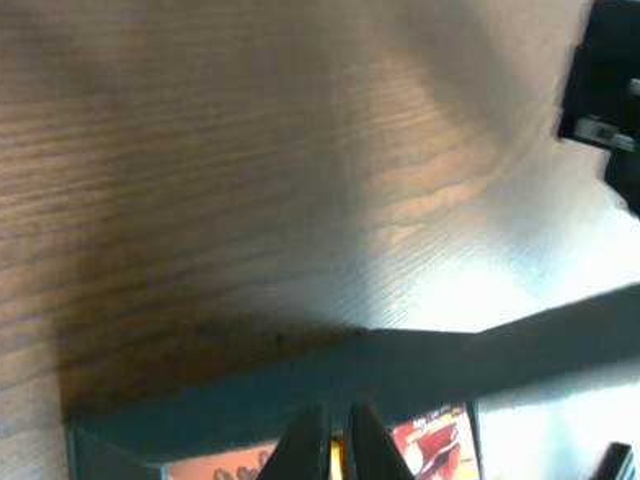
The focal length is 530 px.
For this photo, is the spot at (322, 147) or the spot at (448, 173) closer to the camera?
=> spot at (322, 147)
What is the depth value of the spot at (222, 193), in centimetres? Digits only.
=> 29.1
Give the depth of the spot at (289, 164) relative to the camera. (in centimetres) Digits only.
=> 32.4
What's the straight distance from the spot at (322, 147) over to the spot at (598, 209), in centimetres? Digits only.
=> 50.2
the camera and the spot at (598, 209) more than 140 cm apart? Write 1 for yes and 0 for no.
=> 0
